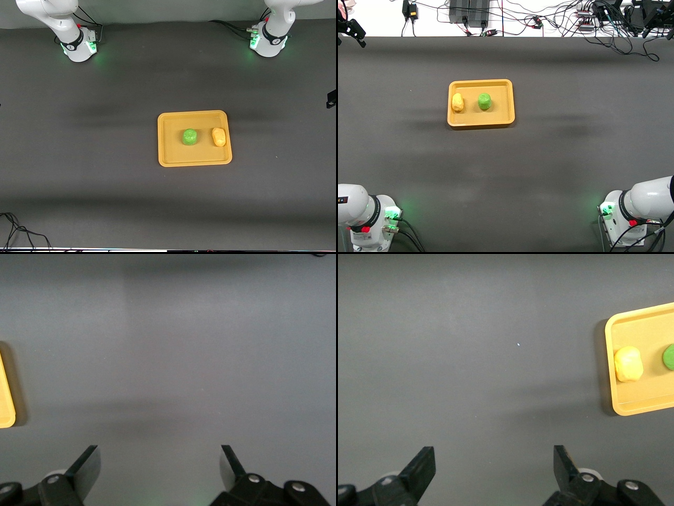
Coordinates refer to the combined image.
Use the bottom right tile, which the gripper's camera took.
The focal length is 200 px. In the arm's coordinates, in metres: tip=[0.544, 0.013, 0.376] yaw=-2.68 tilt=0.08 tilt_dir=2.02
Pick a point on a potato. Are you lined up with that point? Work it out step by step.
Potato: at (628, 364)
Where the gripper would land: (503, 382)
Offset right in the image ~ 0.297 m
Offset up in the image ~ 0.048 m
Image right, in the arm's axes = (cos(yaw), sin(yaw)) = (cos(-2.68), sin(-2.68)) = (-0.895, -0.445)
Image up, in the arm's axes = (-sin(yaw), cos(yaw)) = (0.445, -0.895)
Move = offset right * image right + offset up * image up = 0.297 * (-0.895, -0.445) + 0.048 * (0.445, -0.895) = (-0.244, -0.175) m
Goal = tip + move = (0.544, 0.013) + (-0.244, -0.175) = (0.300, -0.162) m
Distance to move = sqrt((-0.244)**2 + (-0.175)**2) = 0.300 m
Lined up (within 0.02 m)? 0.300 >= 0.02, so no
